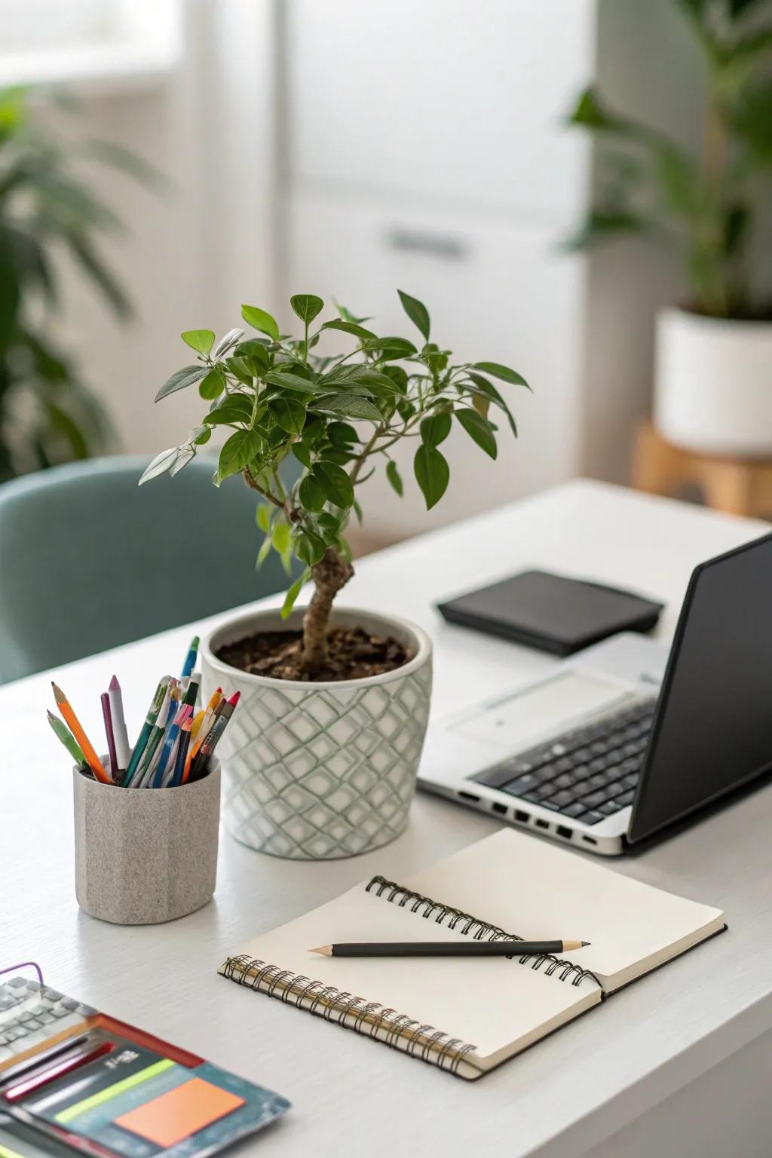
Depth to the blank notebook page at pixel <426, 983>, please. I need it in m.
1.412 metres
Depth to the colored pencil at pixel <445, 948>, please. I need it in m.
1.435 metres
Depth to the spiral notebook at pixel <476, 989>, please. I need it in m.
1.405 metres
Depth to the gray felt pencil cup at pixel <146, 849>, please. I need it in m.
1.462 metres
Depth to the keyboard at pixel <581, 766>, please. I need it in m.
1.674 metres
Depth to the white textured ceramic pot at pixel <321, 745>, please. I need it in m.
1.522 metres
